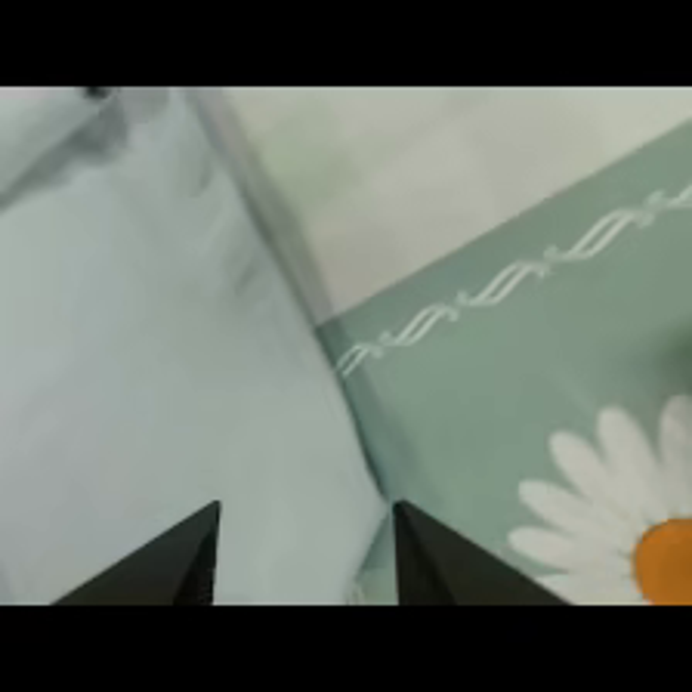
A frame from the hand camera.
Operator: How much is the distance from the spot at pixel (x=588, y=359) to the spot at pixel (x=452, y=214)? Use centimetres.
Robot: Roughly 7.3 cm
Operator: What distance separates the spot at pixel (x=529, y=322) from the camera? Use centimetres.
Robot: Roughly 25.8 cm
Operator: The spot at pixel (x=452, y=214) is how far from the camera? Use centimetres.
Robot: Roughly 26.6 cm
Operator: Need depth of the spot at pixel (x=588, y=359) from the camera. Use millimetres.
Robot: Roughly 250 mm
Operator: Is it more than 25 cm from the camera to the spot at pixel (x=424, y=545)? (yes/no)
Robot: No
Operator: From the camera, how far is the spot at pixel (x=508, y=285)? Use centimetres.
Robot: Roughly 26.0 cm
